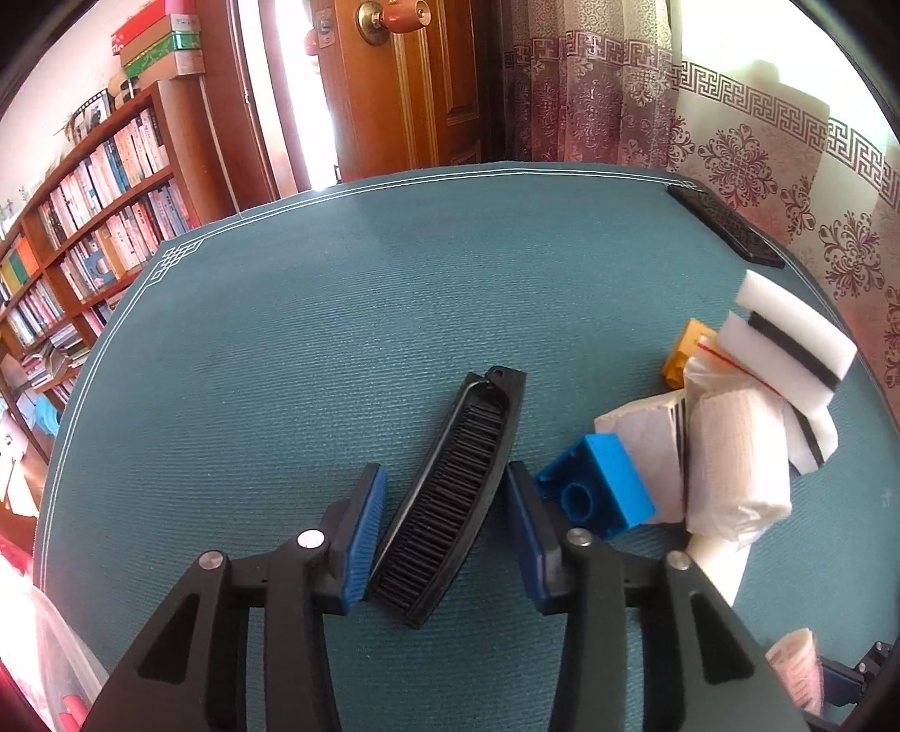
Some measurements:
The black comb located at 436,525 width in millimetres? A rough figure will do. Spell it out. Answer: twenty-six millimetres
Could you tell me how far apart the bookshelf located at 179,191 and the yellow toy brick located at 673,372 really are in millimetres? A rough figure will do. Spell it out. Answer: one thousand forty-four millimetres
